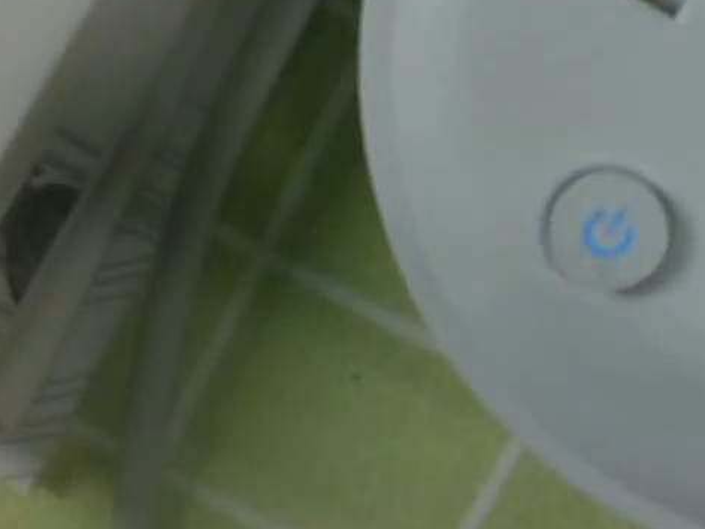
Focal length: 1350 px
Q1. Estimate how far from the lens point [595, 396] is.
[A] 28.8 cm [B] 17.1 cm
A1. B

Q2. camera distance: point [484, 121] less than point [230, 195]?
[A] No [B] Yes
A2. B

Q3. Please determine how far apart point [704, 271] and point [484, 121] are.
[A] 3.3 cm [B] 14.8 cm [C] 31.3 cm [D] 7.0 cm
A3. A

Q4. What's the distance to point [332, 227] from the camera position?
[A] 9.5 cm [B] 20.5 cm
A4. B

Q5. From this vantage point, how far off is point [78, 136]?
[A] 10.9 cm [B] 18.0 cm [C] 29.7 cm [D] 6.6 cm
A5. B

